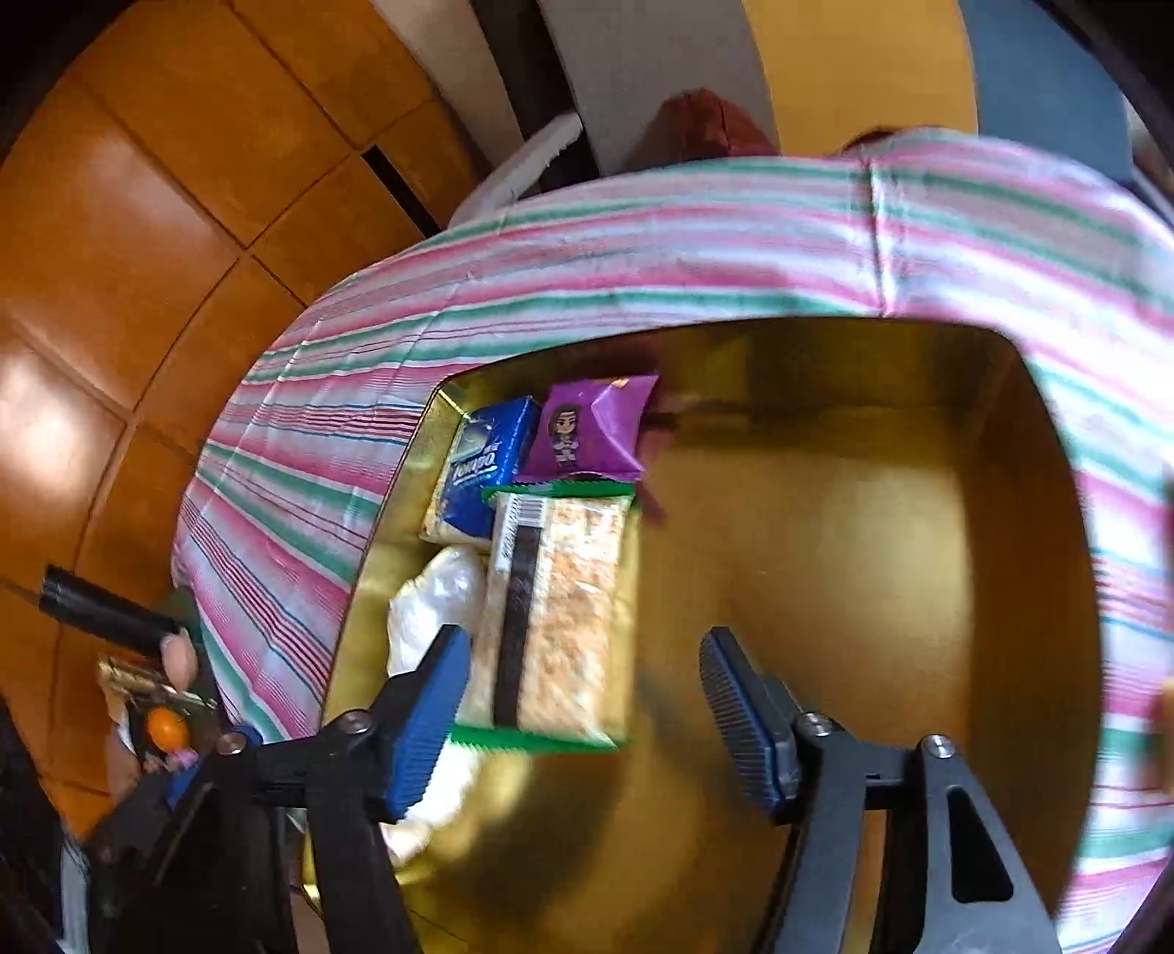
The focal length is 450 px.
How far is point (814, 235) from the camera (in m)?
0.229
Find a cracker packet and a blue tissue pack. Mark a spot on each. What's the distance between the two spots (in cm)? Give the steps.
Cracker packet: pixel (552, 657), depth ≈ 15.0 cm
Blue tissue pack: pixel (491, 442), depth ≈ 20.5 cm
Difference in the image plane ≈ 8.9 cm
Depth difference = 20.5 - 15.0 = 5.5 cm
Distance = √(difference in the image plane² + depth difference²) = √(8.9² + 5.5²) = 10.5 cm
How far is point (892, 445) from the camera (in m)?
0.158
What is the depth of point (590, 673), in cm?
15.0
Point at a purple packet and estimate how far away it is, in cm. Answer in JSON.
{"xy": [588, 425], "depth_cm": 17.6}
